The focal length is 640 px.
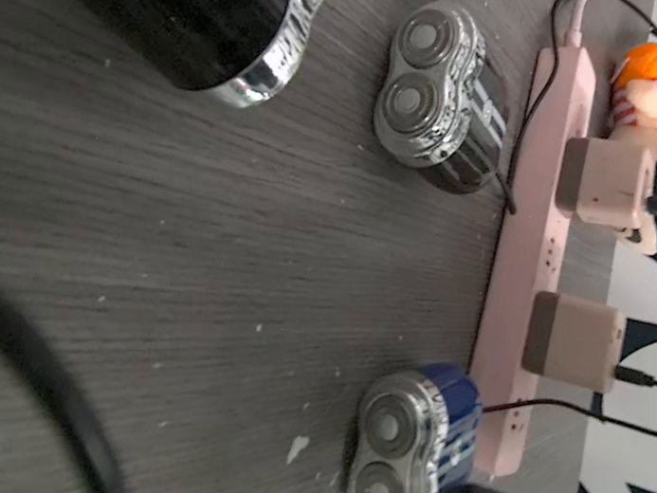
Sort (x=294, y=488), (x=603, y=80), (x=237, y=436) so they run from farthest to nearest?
(x=603, y=80) → (x=294, y=488) → (x=237, y=436)

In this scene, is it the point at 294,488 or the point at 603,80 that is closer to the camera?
the point at 294,488

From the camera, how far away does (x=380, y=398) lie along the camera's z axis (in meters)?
0.24

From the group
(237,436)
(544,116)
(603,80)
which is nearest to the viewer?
(237,436)

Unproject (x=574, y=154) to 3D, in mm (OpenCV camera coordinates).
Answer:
(140, -49, 337)

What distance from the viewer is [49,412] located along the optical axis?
0.488 ft

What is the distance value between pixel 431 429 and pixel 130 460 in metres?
0.11

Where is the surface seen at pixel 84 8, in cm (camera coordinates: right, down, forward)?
(-4.8, -4.6, 13.7)

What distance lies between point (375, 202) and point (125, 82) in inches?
4.49

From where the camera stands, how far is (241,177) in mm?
181

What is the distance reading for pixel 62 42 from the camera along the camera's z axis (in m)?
0.14

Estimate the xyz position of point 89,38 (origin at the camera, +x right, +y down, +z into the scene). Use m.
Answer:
(-0.048, -0.041, 0.139)

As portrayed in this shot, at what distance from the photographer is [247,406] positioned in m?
0.20

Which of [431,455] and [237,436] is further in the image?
[431,455]

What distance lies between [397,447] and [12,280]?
0.481ft

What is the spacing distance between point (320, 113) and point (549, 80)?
0.19 metres

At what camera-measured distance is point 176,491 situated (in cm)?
18.3

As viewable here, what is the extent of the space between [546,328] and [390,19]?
0.586 feet

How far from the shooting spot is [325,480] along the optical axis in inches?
9.58

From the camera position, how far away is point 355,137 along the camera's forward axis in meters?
0.22

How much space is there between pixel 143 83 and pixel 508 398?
24.4 centimetres

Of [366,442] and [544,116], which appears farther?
[544,116]

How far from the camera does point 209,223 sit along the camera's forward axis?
0.576 ft
